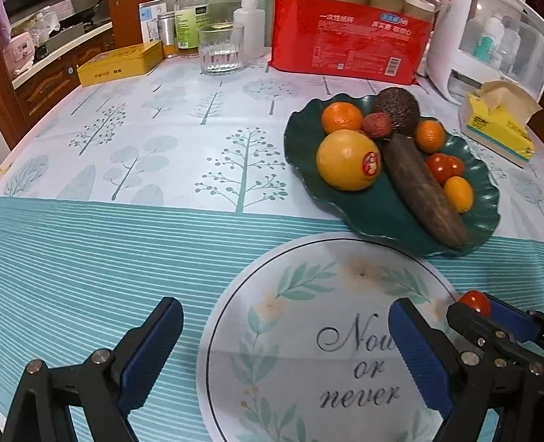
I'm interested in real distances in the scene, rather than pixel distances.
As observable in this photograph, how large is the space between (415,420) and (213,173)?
0.26 meters

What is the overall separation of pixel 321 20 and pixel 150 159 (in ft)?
1.07

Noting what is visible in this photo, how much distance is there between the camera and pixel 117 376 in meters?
0.06

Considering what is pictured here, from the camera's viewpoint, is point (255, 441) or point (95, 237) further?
point (95, 237)

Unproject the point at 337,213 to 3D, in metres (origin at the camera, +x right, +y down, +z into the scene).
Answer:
(0.055, -0.006, 0.224)

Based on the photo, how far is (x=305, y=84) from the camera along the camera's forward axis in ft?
1.28

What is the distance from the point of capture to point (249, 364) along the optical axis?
0.15 metres

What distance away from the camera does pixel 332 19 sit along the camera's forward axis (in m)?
0.33

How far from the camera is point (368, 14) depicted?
31.5 cm

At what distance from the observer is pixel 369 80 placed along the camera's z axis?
16.82 inches

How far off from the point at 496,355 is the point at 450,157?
0.23 metres

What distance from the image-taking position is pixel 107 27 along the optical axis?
45.94 inches

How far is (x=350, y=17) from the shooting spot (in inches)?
12.64

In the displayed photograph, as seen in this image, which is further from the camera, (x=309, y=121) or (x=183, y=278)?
(x=309, y=121)

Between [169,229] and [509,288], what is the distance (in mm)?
316

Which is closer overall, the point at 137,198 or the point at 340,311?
the point at 340,311

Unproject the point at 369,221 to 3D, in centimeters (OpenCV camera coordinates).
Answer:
(7.5, 0.0, 20.0)
